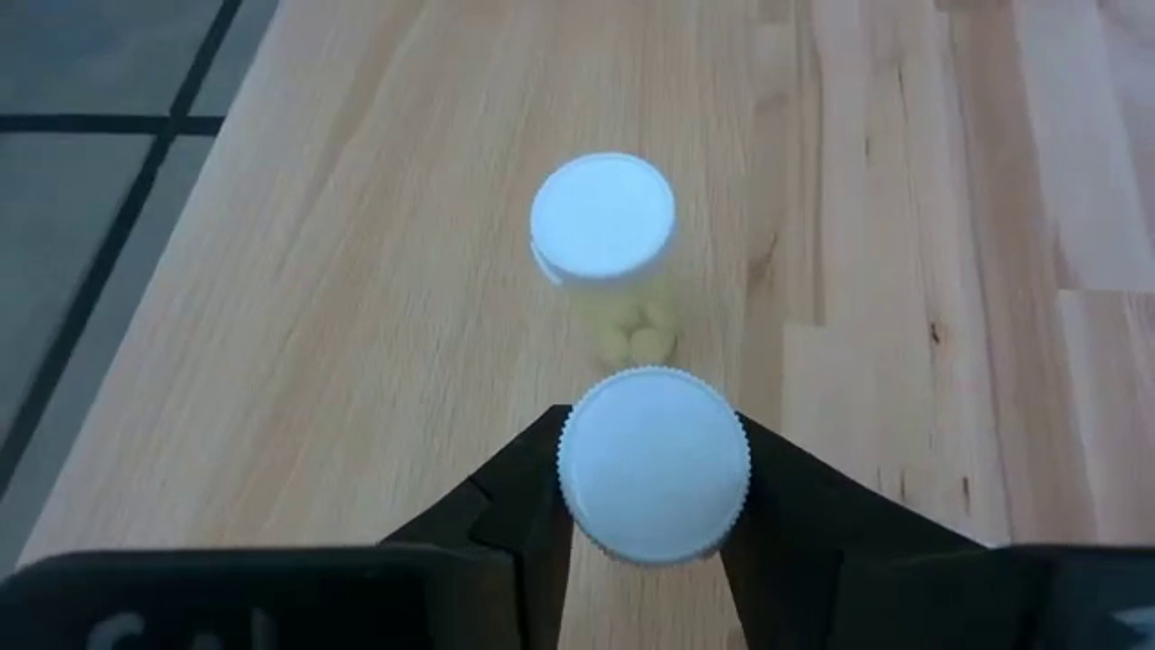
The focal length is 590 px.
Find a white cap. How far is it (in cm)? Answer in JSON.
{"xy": [652, 450], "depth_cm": 7.6}
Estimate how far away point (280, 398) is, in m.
0.169
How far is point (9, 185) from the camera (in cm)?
158.9
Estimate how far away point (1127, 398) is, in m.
0.265
